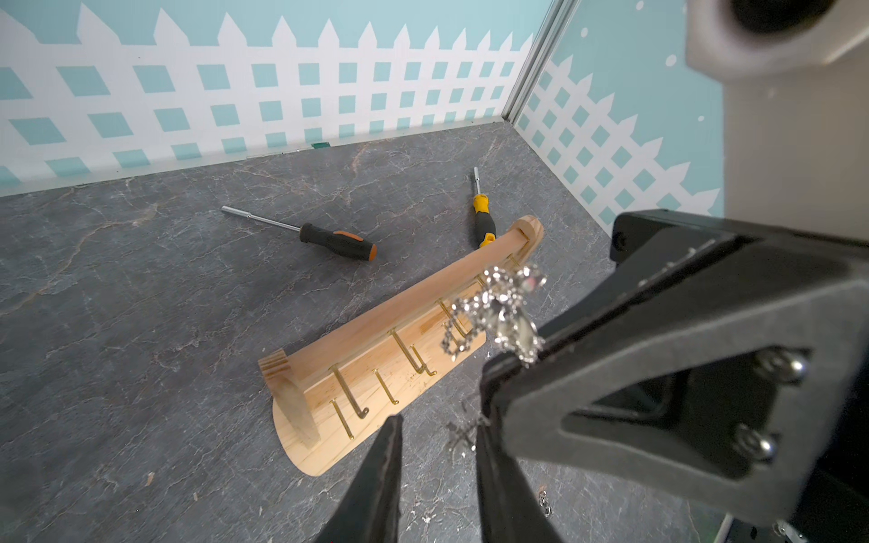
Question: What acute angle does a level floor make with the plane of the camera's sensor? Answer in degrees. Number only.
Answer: 36

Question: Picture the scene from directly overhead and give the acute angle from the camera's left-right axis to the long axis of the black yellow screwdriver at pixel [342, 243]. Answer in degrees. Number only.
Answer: 11

